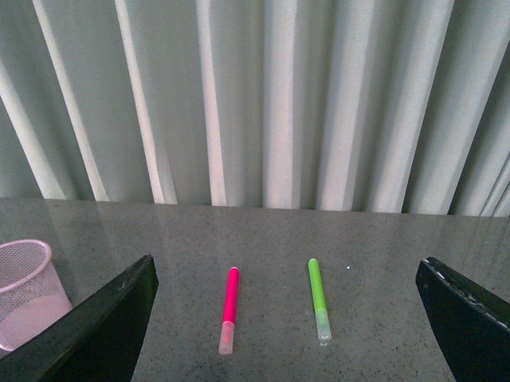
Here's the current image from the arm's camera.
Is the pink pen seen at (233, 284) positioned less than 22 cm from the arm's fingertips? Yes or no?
No.
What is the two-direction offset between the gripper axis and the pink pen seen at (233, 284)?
4.0 cm to the left, 25.9 cm down.
